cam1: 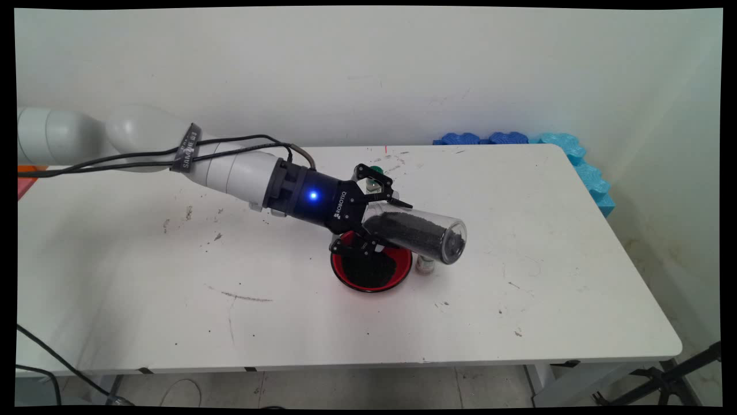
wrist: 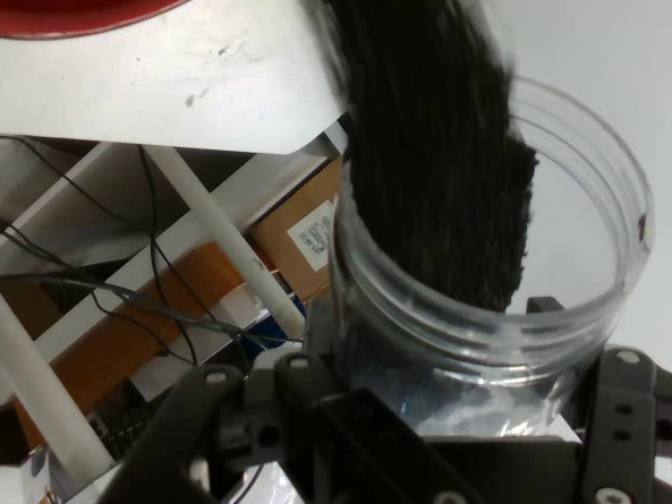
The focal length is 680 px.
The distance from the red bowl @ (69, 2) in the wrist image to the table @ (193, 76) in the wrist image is twenty-two centimetres.
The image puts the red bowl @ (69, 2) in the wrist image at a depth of twenty centimetres.
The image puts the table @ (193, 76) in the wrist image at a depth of forty-two centimetres.
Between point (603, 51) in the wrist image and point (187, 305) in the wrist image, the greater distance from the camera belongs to point (187, 305) in the wrist image.
